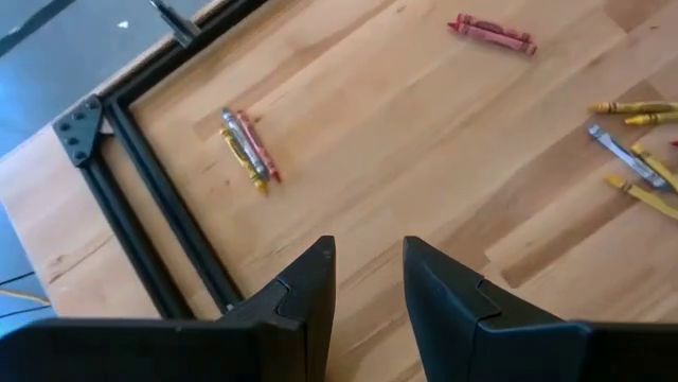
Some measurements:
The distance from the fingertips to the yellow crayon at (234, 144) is 29.7 centimeters.
